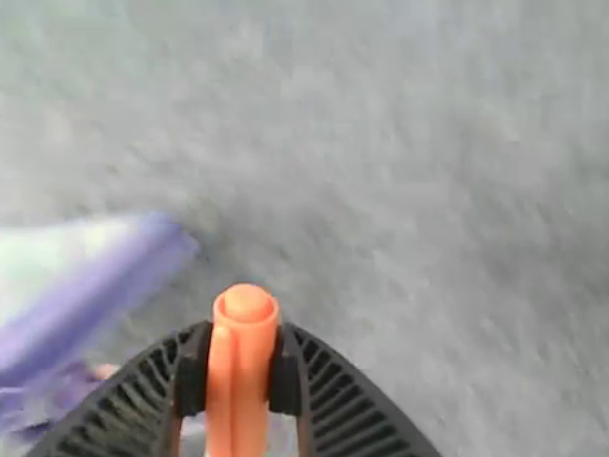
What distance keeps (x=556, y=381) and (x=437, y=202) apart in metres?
0.10

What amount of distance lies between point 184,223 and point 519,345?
0.603 ft

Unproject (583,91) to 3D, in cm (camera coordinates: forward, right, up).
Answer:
(31.9, 14.8, 7.3)

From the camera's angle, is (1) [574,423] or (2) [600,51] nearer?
(1) [574,423]

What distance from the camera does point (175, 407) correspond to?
10.6 cm

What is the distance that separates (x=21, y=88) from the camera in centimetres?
37.2

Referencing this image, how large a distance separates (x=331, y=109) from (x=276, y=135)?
0.04 metres

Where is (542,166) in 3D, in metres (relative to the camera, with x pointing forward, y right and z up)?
(0.307, 0.122, 0.032)

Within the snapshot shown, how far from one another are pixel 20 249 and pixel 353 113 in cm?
20.7

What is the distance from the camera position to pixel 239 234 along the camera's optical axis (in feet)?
1.04

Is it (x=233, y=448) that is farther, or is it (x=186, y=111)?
(x=186, y=111)

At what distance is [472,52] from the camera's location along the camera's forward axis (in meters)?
0.34

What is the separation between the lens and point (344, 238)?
308 mm

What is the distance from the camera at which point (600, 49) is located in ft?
1.07

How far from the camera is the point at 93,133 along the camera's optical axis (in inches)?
13.88

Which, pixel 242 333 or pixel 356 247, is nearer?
pixel 242 333

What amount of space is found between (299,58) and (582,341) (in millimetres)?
216

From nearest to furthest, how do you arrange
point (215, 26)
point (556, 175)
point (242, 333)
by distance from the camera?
1. point (242, 333)
2. point (556, 175)
3. point (215, 26)

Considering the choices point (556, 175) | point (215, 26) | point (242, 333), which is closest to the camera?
point (242, 333)

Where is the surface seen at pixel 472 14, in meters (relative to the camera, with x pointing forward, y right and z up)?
(0.344, 0.096, 0.123)

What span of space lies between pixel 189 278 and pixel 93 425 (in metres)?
0.22

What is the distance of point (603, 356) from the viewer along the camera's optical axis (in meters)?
0.27

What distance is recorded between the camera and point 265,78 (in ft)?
1.15
